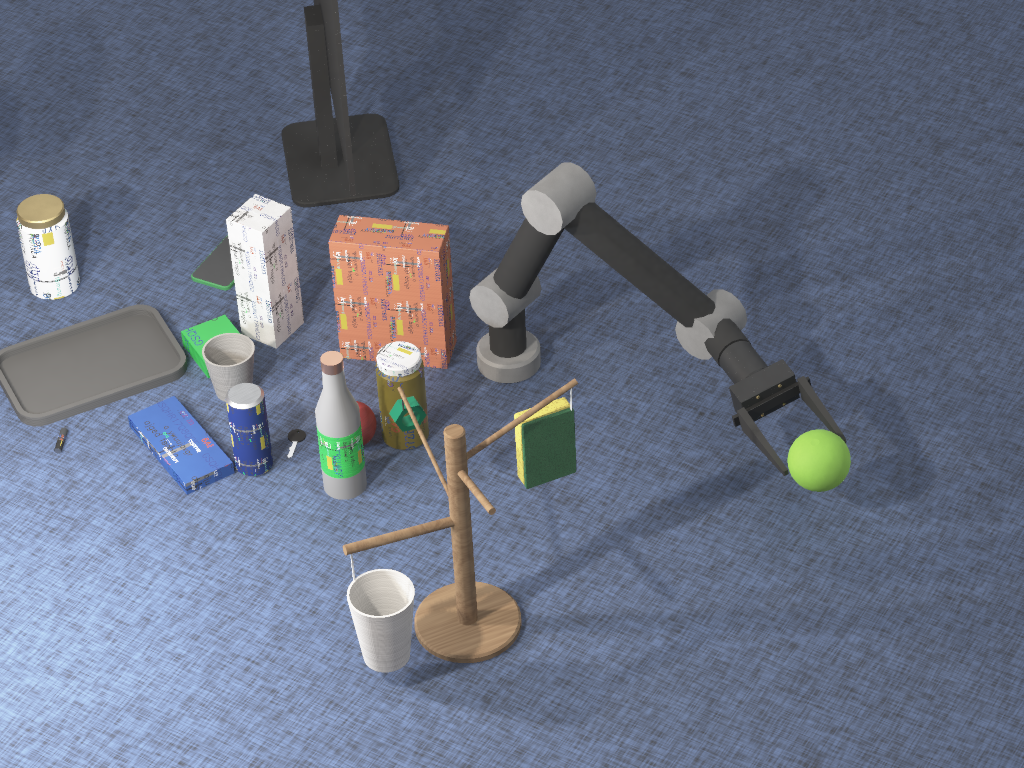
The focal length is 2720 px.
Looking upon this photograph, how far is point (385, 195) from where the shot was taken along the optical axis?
4241 millimetres

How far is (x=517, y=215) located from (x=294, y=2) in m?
0.726

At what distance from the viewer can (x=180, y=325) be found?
158.69 inches

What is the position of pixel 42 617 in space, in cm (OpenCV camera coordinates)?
(-62.0, 30.8, 358.7)

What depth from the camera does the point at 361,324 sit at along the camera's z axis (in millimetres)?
3909

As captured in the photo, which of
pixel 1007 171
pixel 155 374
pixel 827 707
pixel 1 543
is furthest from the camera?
pixel 1007 171

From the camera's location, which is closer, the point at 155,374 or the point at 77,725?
the point at 77,725

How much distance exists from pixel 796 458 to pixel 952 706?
0.395 metres

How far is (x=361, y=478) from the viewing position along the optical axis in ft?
12.229

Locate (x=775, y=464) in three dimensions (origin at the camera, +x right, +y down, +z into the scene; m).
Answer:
(0.352, 0.108, 3.628)

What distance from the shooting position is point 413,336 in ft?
12.808

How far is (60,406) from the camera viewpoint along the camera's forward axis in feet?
12.793

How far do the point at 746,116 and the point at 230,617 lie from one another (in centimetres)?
131.9

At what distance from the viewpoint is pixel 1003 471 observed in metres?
3.727

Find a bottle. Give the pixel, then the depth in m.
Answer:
(339, 433), 3.654 m

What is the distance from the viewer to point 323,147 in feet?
13.991

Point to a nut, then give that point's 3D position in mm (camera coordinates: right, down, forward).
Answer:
(407, 420), at (-136, 47, 3534)

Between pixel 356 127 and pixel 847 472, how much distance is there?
1.170 metres

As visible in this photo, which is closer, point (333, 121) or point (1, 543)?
point (1, 543)
